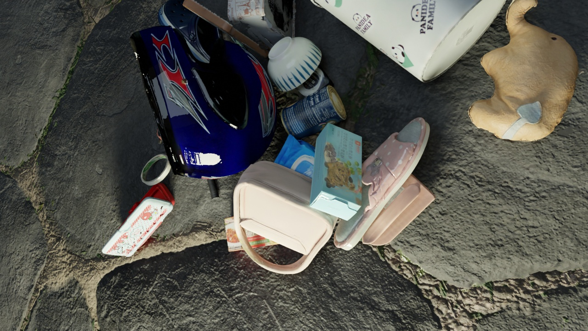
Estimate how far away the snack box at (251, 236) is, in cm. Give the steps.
Opposite edges: (227, 243), (277, 243)
Real size parallel to the image plane ≈ 10.8 cm
Apparent size = 277 − 227 = 50 px
Focal length ≈ 420 px
Depth = focal length × real size / apparent size = 420 × 10.8 / 50 = 90.7 cm
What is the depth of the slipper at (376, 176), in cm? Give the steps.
Opposite edges: (416, 117), (340, 248)
Real size parallel to the image plane ≈ 26.8 cm
Apparent size = √((416 − 340)² + (248 − 117)²) = 151 px
Depth = focal length × real size / apparent size = 420 × 26.8 / 151 = 74.5 cm
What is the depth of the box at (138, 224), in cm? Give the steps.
Opposite edges: (164, 184), (108, 255)
Real size parallel to the image plane ≈ 21.9 cm
Apparent size = √((164 − 108)² + (255 − 184)²) = 90 px
Depth = focal length × real size / apparent size = 420 × 21.9 / 90 = 102.2 cm
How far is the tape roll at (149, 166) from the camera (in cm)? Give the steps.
Opposite edges: (142, 181), (167, 156)
Real size parallel to the image plane ≈ 8.8 cm
Apparent size = √((167 − 142)² + (181 − 156)²) = 35 px
Depth = focal length × real size / apparent size = 420 × 8.8 / 35 = 105.6 cm
